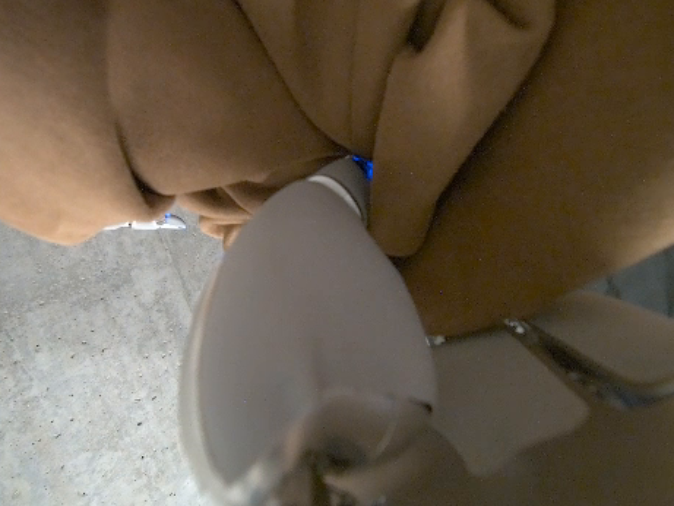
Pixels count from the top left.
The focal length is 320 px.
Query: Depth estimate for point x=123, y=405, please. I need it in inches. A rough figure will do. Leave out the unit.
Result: 28
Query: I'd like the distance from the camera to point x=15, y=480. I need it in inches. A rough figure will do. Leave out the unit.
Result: 22
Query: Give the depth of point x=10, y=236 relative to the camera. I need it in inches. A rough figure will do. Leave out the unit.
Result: 24
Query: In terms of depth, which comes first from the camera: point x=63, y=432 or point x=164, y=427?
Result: point x=63, y=432
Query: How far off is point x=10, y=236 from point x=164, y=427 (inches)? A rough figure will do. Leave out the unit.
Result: 20
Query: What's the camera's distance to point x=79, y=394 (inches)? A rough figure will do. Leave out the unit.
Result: 26
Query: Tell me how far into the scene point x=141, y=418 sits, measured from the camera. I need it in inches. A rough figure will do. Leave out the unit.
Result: 29
